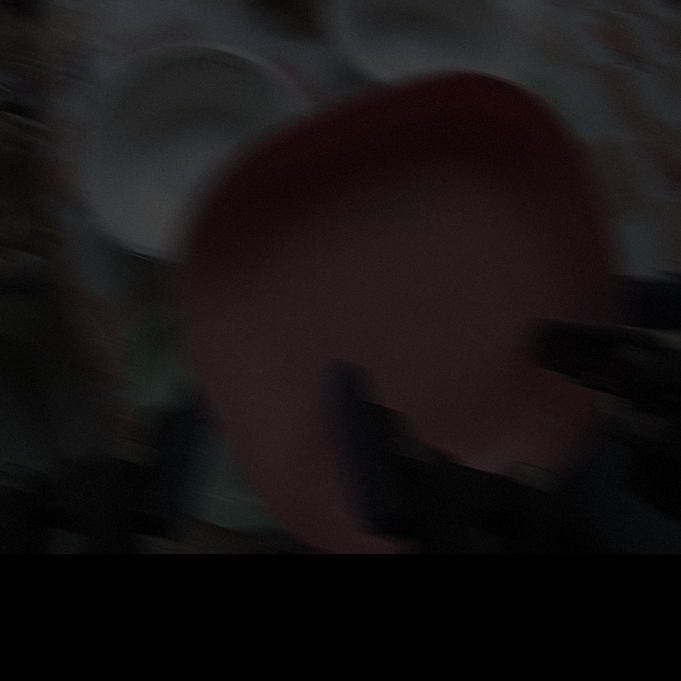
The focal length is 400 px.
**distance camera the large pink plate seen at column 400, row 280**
131 millimetres.

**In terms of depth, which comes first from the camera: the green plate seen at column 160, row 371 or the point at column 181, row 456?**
The point at column 181, row 456.

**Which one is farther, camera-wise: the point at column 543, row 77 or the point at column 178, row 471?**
The point at column 543, row 77.

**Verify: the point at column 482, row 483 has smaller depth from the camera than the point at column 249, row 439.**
Yes.

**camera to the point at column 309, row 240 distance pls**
126 millimetres.

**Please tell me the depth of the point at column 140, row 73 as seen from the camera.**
189 millimetres.

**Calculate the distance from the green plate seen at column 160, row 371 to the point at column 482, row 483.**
188 millimetres.

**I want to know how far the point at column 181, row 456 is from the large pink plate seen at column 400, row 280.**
87 millimetres.

